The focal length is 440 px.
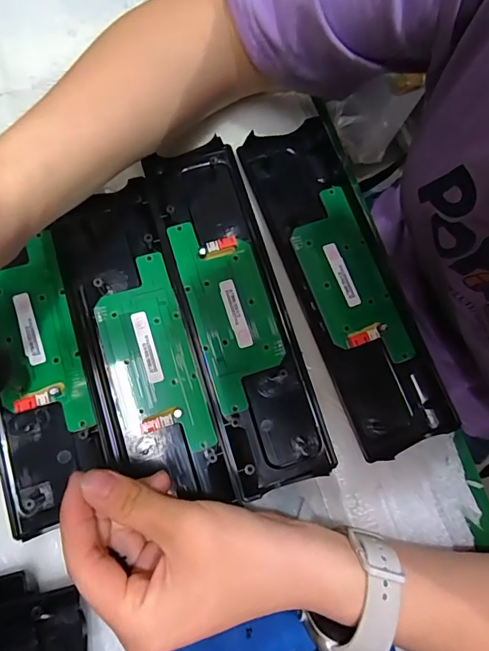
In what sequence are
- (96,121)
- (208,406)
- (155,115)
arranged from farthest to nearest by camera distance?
1. (208,406)
2. (155,115)
3. (96,121)

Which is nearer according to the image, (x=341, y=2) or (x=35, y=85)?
(x=341, y=2)

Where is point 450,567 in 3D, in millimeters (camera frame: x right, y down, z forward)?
(118, 140, 251)

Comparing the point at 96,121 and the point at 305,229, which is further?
the point at 305,229

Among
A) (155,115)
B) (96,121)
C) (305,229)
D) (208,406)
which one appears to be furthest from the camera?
(305,229)

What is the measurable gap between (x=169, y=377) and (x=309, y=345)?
0.100 m

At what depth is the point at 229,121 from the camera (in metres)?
0.342

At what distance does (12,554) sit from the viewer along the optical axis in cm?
27.4

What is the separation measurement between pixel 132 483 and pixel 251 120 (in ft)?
0.919

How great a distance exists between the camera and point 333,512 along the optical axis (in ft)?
0.951

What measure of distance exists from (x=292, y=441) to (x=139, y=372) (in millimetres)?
114

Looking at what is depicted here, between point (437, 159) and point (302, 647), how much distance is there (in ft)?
1.029

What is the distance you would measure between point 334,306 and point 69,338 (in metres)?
0.183

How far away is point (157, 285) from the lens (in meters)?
0.303

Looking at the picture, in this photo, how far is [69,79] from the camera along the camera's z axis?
0.774 ft

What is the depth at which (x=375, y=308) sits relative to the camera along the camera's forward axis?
0.312m

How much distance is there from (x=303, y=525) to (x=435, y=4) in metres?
0.272

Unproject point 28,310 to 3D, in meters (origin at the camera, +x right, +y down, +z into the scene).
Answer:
(-0.143, -0.010, 0.290)

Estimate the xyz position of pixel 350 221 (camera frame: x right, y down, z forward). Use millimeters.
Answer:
(79, -77, 325)

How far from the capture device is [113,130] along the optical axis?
0.228m

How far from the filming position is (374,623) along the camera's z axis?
0.208 meters

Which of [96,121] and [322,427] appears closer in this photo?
[96,121]

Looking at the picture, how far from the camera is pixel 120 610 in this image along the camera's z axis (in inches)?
7.42
